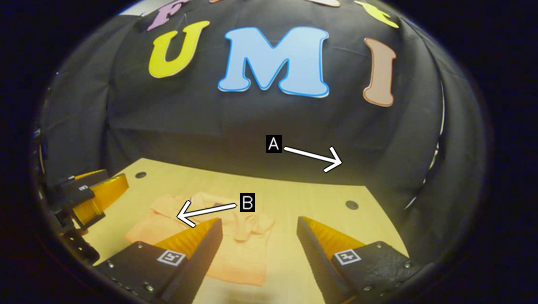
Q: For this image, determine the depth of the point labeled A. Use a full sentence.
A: In this image, the depth of the point labeled A is roughly 530 mm.
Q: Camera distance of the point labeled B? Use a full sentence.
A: The depth of the point labeled B is 320 mm.
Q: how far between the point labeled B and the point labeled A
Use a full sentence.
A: The Euclidean distance from the point labeled B to the point labeled A measures 566 mm.
